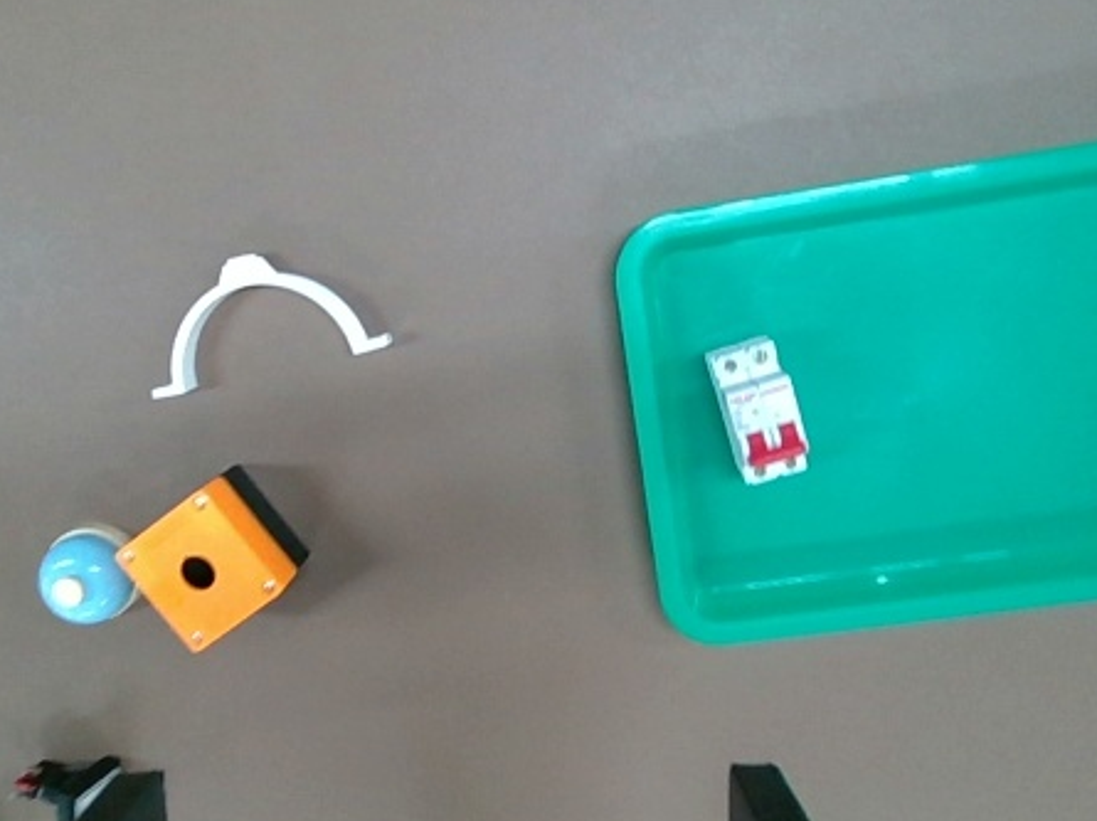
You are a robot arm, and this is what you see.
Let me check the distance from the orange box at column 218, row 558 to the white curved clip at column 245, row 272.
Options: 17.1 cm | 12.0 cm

17.1 cm

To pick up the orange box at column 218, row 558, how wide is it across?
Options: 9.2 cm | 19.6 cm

9.2 cm

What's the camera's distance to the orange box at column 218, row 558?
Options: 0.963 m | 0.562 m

0.562 m

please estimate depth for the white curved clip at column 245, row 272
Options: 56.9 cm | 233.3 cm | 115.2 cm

56.9 cm

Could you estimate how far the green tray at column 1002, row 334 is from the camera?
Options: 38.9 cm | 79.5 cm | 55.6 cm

55.6 cm

